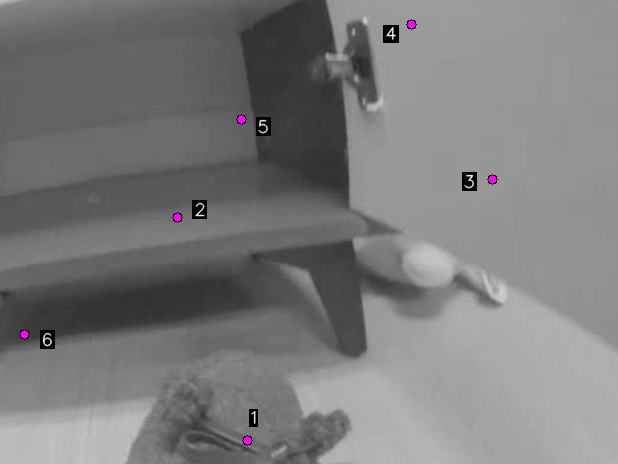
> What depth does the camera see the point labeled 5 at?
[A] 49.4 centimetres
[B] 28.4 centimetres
[A]
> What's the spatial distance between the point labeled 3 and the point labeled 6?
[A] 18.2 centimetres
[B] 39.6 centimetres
[B]
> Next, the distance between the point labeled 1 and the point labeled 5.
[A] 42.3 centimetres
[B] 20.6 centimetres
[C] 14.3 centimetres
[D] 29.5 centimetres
[A]
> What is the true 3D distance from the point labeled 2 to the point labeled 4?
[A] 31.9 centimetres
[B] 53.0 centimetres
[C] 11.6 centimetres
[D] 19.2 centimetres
[D]
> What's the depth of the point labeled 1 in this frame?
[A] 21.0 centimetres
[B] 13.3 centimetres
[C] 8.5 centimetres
[B]
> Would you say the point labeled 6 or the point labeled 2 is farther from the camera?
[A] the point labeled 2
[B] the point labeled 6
[B]
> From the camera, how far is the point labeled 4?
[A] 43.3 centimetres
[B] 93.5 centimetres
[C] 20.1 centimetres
[C]
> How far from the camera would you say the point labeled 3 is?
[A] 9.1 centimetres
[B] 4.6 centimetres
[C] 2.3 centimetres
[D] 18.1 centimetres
[D]
